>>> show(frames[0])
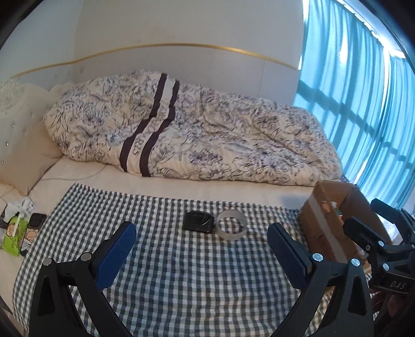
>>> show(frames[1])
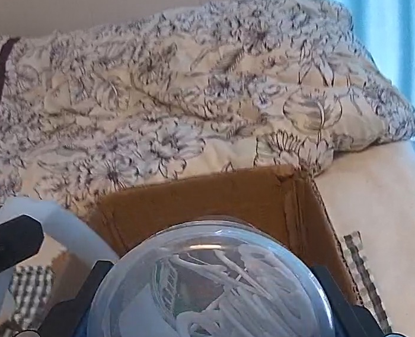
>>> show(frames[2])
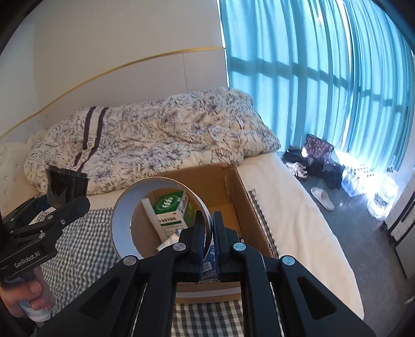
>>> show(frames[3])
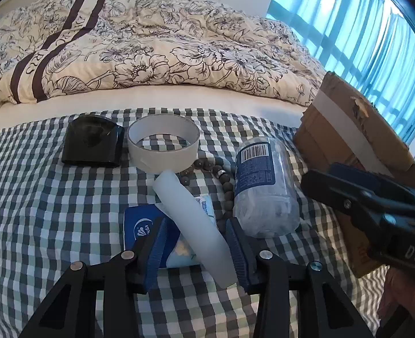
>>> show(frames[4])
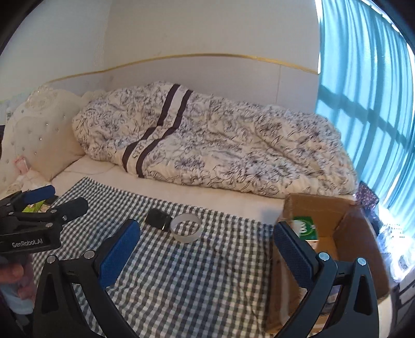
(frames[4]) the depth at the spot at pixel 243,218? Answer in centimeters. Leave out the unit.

44.4

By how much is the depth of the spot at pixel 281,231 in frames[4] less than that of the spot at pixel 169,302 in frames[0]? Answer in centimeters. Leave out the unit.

13.4

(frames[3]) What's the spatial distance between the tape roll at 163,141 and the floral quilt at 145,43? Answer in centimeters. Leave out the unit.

28.1

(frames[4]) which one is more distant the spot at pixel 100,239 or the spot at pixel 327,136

spot at pixel 327,136

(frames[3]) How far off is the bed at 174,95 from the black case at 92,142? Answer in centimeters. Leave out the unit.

20.2

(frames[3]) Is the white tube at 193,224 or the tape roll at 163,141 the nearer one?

white tube

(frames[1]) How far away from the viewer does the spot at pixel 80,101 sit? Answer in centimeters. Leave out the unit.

82.8

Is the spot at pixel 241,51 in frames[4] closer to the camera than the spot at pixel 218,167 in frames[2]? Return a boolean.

false

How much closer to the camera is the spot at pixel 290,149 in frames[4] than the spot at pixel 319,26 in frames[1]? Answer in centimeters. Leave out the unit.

12.1

